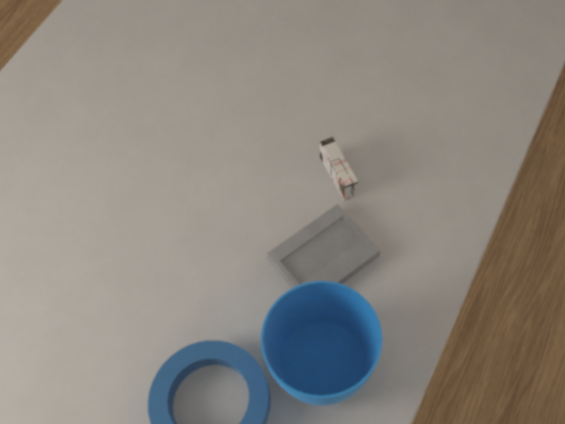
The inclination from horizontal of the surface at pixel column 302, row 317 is 80°.
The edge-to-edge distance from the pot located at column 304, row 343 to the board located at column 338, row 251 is 1.2 centimetres.
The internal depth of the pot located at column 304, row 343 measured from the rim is 8.1 centimetres.
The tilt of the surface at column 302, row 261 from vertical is 90°.
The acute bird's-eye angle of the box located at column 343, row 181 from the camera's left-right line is 67°.
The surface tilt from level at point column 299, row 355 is 0°.
